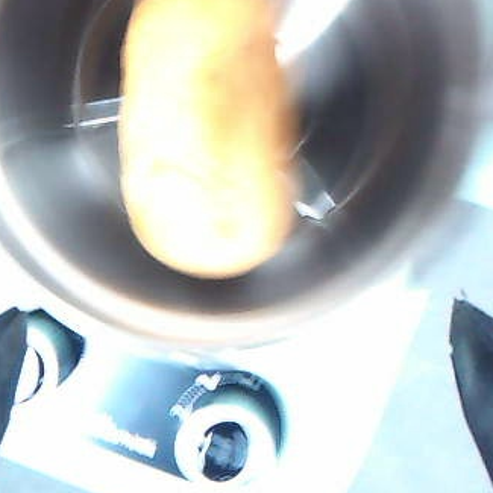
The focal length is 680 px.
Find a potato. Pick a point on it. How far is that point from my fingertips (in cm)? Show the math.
Where the fingertips would meet: pixel (243, 327), depth: about 12.3 cm
Potato: pixel (204, 129), depth: about 18.7 cm
Ahead = object depth - fingertip depth = 18.7 - 12.3 = 6.4 cm
Right of the fingertips: about -1.0 cm
Down from the fingertips: about -3.9 cm
Straight-line distance = sqrt(ahead^2 + right^2 + down^2) = sqrt(6.4^2 + (-1.0)^2 + (-3.9)^2) = 7.6 cm
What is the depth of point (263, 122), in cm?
19.5
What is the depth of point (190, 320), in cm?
19.1
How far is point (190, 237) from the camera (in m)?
0.193
